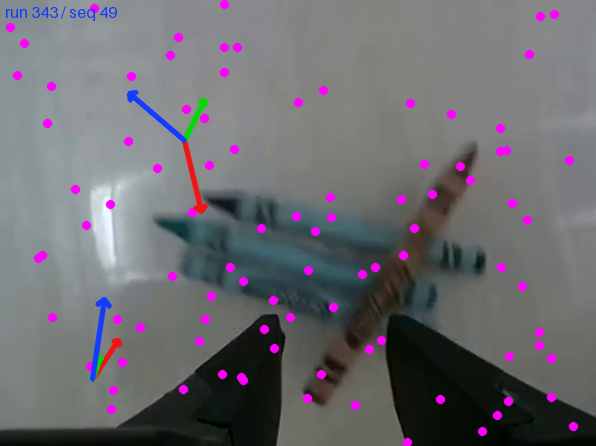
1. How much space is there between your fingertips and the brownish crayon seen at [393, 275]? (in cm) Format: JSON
{"value_cm": 2.3}
